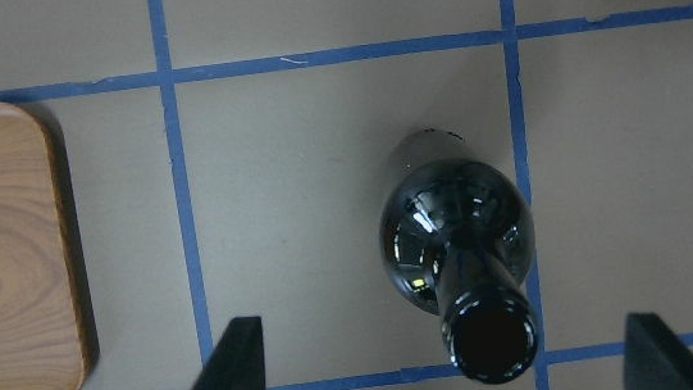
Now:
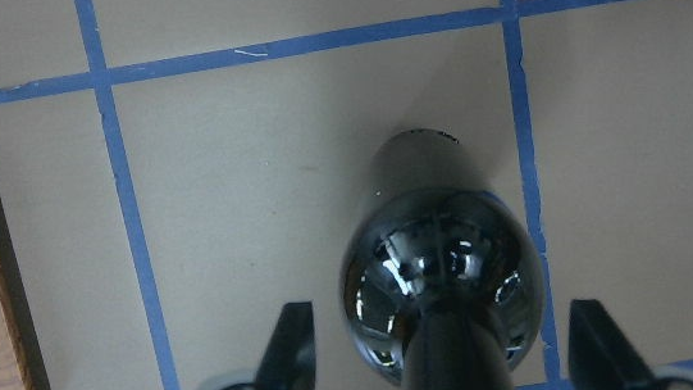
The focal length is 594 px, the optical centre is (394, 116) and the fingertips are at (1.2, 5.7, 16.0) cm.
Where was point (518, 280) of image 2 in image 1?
[516, 232]
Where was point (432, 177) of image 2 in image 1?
[448, 155]
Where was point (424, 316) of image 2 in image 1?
[447, 244]
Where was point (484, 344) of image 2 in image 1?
[495, 265]
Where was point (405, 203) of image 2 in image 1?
[428, 171]
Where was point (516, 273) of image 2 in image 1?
[515, 227]
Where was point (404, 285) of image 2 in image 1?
[429, 226]
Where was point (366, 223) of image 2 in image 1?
[397, 190]
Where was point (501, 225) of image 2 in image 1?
[505, 188]
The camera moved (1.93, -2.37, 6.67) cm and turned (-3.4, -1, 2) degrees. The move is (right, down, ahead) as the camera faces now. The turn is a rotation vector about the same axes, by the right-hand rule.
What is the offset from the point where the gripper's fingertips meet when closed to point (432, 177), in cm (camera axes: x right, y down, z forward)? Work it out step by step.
In image 1: (448, 155)
Lens distortion: small
Without the rotation = (448, 155) rotated by (3.4, 1, -2) degrees = (459, 118)
Shift in y = 118 - 177 = -59 px
Pixels from centre = 118 - 116 = 2 px
Depth = (focal length · move down - pixels from centre · move ahead) / shift = (594 · (-2.37) - 2 · 6.67) / (-59) = (-1407.78 - 13.34) / (-59) = -1421.12 / (-59) = 24.1 cm
Right of the camera = (x - centre x) · depth / focal length = (432 - 394) · 24.1 / 594 = 1.5 cm
Down from the camera = (y - centre y) · depth / focal length = (177 - 116) · 24.1 / 594 = 2.5 cm
Offset = (right, down, depth) - fingertips = (1.5, 2.5, 24.1) - (1.2, 5.7, 16.0) = (0.3, -3.2, 8.1) cm
Between the fingers? no
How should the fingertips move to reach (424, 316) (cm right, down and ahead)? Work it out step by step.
In image 1: (447, 244)
Lens distortion: small
Without the rotation = (447, 244) rotated by (3.4, 1, -2) degrees = (461, 206)
Shift in y = 206 - 316 = -110 px
Pixels from centre = 206 - 116 = 90 px
Depth = (focal length · move down - pixels from centre · move ahead) / shift = (594 · (-2.37) - 90 · 6.67) / (-110) = (-1407.78 - 600.3) / (-110) = -2008.08 / (-110) = 18.3 cm
Right of the camera = (x - centre x) · depth / focal length = (424 - 394) · 18.3 / 594 = 0.9 cm
Down from the camera = (y - centre y) · depth / focal length = (316 - 116) · 18.3 / 594 = 6.2 cm
Offset = (right, down, depth) - fingertips = (0.9, 6.2, 18.3) - (1.2, 5.7, 16.0) = (-0.3, 0.5, 2.3) cm
Between the fingers? no
